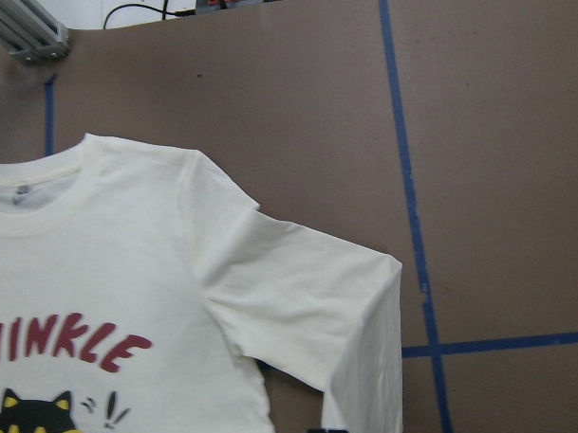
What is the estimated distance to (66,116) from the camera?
516 millimetres

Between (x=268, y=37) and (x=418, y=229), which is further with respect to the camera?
(x=268, y=37)

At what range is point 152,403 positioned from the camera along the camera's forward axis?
43.7cm

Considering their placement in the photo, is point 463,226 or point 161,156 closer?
point 463,226

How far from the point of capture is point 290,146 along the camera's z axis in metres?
0.475

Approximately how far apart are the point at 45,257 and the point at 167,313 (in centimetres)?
15.7

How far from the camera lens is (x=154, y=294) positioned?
0.459m

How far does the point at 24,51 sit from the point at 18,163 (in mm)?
131

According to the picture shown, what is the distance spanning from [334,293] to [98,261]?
0.257 m

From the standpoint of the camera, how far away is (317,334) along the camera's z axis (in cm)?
43.4

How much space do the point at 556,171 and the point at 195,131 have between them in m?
0.377

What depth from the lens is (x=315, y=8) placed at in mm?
501

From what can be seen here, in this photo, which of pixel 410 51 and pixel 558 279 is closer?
pixel 558 279

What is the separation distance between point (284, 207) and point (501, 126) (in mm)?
238

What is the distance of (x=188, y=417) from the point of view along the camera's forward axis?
431mm

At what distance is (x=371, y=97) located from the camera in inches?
18.63

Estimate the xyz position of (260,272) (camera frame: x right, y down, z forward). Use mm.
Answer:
(-29, 58, 452)

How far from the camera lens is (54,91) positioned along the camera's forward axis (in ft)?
1.718

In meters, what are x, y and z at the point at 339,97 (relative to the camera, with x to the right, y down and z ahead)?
(0.055, -0.130, 0.478)

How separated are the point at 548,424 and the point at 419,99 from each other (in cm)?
33.6

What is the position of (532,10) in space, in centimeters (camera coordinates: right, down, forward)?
(26.0, -22.0, 46.7)
